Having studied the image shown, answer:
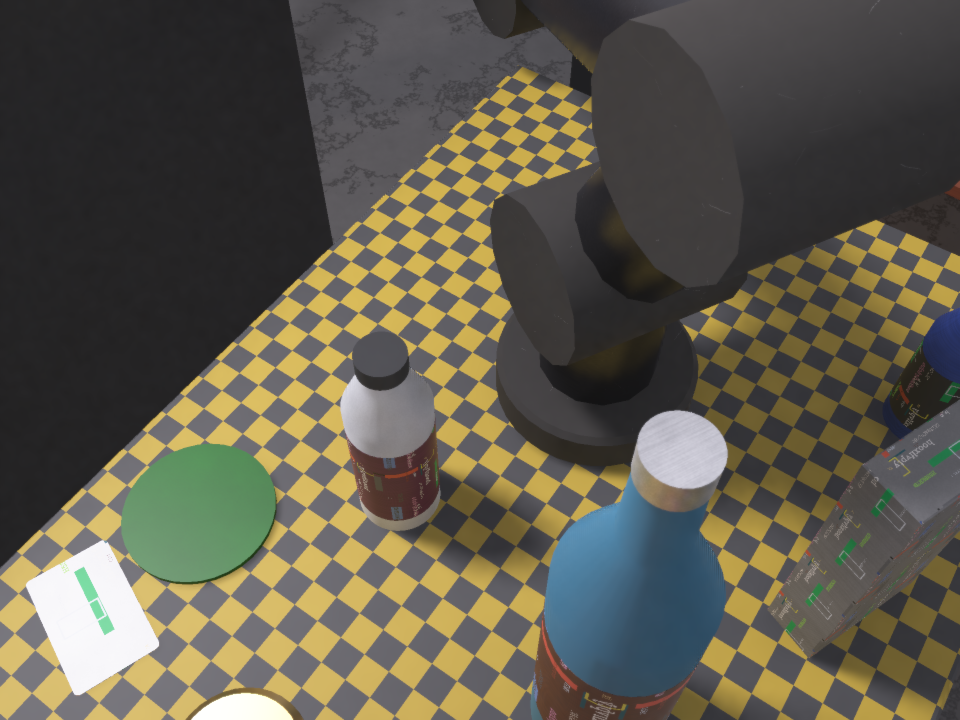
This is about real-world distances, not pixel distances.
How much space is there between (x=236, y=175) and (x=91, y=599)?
63.3 centimetres

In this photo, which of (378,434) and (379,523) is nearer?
(378,434)

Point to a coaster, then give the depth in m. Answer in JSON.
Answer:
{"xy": [199, 514], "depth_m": 0.639}

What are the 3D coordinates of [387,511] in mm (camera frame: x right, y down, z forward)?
(-58, 95, 614)

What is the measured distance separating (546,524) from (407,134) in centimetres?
155.6

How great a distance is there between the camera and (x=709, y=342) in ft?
2.376

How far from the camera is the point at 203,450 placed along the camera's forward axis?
66.7 cm

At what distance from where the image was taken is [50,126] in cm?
87.2

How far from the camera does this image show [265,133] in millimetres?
1134

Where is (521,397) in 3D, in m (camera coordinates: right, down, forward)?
(0.028, 0.025, 0.654)

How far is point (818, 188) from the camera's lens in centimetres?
35.0

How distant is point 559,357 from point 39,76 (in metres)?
0.556

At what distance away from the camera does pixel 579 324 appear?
53.2 centimetres

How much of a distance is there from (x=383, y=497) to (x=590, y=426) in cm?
14.4

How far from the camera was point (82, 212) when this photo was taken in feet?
3.125

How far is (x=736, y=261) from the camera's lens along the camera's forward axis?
1.182 ft
